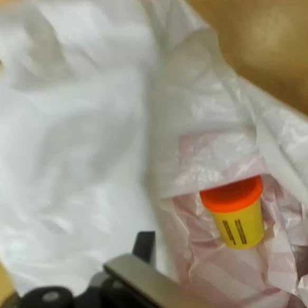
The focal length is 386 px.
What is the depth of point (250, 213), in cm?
30.7
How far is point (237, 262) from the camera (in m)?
0.370
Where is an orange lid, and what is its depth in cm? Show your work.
Pixel: (234, 197)
Edges: (204, 205), (262, 189)
Apparent size = sqrt((262 - 204)^2 + (205 - 189)^2) = 60 px
Real size: about 4.7 cm
Depth = focal length * real size / apparent size = 386 * 4.7 / 60 = 30.2 cm
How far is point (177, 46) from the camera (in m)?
0.255
